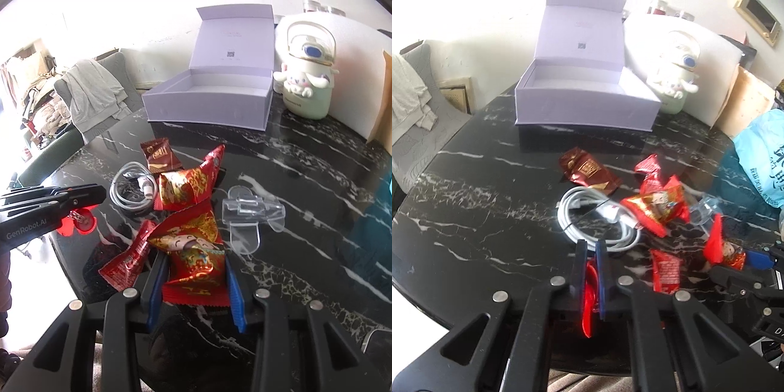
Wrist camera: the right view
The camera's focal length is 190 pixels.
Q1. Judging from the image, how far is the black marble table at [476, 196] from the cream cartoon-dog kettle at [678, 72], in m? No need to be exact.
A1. 0.39 m

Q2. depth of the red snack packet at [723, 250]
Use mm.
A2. 121 mm

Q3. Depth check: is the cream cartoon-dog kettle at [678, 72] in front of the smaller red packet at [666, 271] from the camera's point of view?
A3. No

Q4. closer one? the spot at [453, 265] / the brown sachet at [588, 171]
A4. The spot at [453, 265]

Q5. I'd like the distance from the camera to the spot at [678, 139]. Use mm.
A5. 300 mm

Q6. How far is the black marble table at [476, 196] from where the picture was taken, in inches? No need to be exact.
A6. 7 in

